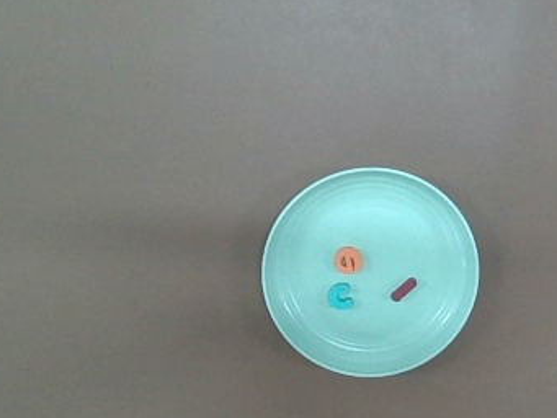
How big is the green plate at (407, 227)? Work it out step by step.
Actual span ≈ 19.6 cm
Edge pixels: (262, 272), (477, 272)
Span in pixels = 477 − 262 = 215 px
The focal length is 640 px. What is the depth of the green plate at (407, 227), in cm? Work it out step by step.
Distance from the camera = focal length × actual span ÷ span in pixels = 640 × 19.6 ÷ 215 = 58.3 cm
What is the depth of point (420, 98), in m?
0.571
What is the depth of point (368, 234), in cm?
59.0
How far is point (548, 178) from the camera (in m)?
0.591
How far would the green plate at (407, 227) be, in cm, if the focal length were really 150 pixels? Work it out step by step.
Distance from the camera = focal length × actual span ÷ span in pixels = 150 × 19.6 ÷ 215 = 13.7 cm
